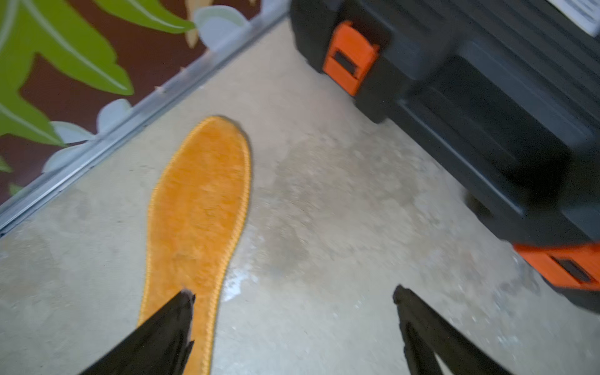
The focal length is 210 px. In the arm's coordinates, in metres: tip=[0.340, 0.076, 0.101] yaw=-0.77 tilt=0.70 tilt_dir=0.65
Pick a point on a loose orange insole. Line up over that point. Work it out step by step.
Loose orange insole: at (201, 201)
Where the gripper would land: (285, 270)
Gap right in the picture ≈ -0.073 m
Gap up in the picture ≈ 0.055 m
Picture right, in the arm's axes = (cos(yaw), sin(yaw)) = (cos(-0.77), sin(-0.77)) = (0.718, -0.696)
Picture up, in the arm's axes = (-sin(yaw), cos(yaw)) = (0.696, 0.718)
Move = gap right × picture right + gap up × picture up = -0.073 × (0.718, -0.696) + 0.055 × (0.696, 0.718) = (-0.014, 0.090) m
New position = tip + move = (0.340, 0.076) + (-0.014, 0.090) = (0.326, 0.166) m
Distance to move = √((-0.014)² + 0.090²) = 0.091 m
Lined up already (within 0.02 m)? 0.091 ≥ 0.02, so no
